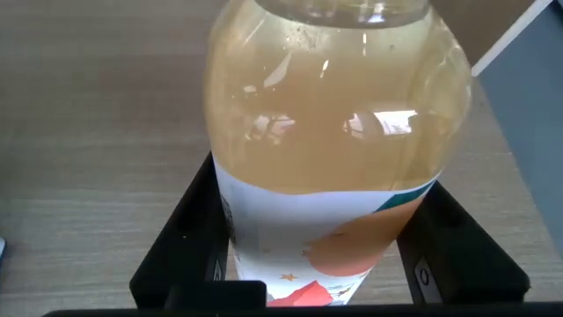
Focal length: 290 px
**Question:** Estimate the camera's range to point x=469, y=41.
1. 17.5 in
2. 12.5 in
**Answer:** 2

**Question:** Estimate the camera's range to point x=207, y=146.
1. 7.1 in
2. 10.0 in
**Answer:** 2

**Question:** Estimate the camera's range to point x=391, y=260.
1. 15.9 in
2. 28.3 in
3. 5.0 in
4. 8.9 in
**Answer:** 4

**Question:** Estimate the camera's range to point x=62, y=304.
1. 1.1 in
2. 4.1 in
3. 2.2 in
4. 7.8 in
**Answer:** 4

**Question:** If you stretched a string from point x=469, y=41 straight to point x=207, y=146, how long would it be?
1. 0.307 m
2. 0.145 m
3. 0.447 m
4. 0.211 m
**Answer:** 1

